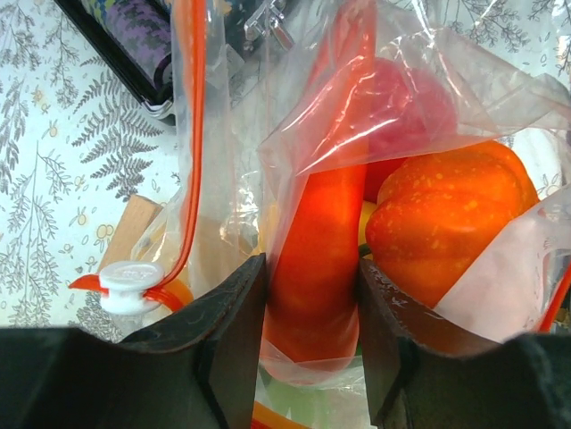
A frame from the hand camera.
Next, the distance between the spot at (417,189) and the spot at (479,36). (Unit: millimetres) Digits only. 171
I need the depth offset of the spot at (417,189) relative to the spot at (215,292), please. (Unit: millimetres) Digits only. 21
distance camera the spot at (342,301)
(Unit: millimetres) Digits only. 135
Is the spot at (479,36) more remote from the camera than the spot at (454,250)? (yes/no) yes
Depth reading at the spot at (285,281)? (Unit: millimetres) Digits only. 133
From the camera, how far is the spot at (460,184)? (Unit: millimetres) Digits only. 124
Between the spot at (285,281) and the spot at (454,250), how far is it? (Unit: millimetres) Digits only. 57
